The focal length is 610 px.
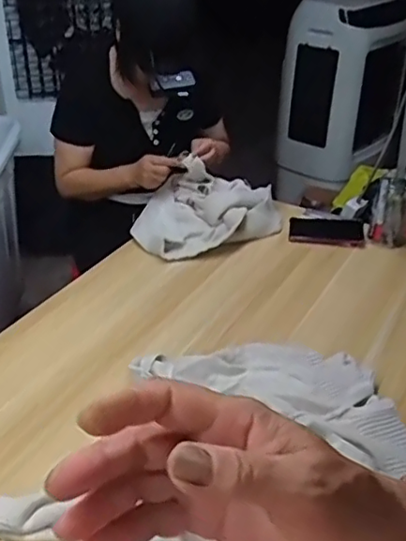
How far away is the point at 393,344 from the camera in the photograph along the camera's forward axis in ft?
4.24

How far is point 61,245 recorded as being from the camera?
2.23 m

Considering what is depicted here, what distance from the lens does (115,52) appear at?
4.445 feet

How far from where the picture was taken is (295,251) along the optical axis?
136.7 centimetres

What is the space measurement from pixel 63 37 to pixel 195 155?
1.04 metres

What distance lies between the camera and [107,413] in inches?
10.02

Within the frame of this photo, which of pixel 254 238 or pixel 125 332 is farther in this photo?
pixel 254 238

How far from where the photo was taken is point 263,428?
0.906 feet

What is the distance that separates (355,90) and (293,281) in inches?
46.93

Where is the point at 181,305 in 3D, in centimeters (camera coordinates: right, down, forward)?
(-4.5, 7.3, 126.8)

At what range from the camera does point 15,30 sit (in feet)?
6.72

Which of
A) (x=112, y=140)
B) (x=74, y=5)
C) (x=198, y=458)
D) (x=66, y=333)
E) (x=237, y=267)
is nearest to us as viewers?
(x=198, y=458)

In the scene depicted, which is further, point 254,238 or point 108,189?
point 108,189

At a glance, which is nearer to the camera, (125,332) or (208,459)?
(208,459)

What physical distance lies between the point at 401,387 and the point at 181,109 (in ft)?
2.69

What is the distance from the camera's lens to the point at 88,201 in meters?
1.57

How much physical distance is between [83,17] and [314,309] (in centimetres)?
142.2

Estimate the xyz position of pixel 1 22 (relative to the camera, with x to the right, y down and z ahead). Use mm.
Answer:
(-678, -836, 2017)

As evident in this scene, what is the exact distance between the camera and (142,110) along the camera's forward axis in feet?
4.80

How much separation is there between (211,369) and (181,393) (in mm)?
684

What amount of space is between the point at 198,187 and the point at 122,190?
21.8 centimetres

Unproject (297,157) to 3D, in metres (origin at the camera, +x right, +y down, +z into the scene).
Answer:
(0.402, -0.483, 2.617)

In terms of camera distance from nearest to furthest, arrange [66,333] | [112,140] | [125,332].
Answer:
[66,333] < [125,332] < [112,140]
